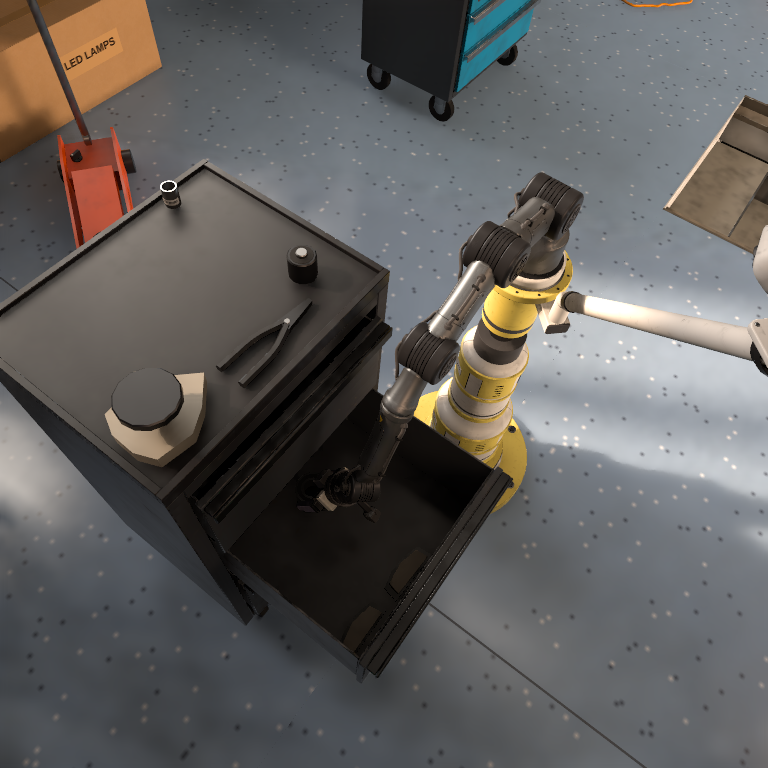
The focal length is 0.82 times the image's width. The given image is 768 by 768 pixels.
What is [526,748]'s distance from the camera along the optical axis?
5.140 ft

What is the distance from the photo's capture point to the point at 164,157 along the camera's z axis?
2580 millimetres

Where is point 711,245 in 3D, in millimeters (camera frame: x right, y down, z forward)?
(1293, -547, 2506)

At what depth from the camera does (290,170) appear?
258.4cm

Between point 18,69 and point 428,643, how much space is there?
2.472 metres

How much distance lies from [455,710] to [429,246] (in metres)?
1.573

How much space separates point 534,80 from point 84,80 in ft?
6.534

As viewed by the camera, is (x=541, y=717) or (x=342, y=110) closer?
(x=541, y=717)

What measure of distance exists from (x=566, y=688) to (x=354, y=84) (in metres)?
2.573

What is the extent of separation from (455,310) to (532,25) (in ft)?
9.622

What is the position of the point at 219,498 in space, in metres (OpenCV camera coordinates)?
(-0.236, 0.164, 0.909)

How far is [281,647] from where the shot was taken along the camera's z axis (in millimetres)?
1653

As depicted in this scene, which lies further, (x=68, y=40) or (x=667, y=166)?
(x=667, y=166)

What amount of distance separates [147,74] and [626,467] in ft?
8.529

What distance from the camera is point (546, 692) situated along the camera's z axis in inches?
64.35

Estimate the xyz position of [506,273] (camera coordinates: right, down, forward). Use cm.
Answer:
(18.4, -16.6, 95.2)

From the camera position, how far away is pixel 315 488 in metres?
1.374

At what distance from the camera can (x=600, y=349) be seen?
2.211 metres

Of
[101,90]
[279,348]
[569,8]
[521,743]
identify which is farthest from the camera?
[569,8]

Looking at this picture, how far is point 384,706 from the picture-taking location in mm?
1596

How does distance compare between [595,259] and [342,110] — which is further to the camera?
[342,110]

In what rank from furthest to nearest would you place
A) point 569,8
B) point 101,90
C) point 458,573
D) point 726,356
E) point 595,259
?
point 569,8 > point 101,90 > point 595,259 > point 726,356 > point 458,573

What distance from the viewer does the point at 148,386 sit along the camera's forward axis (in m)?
0.824
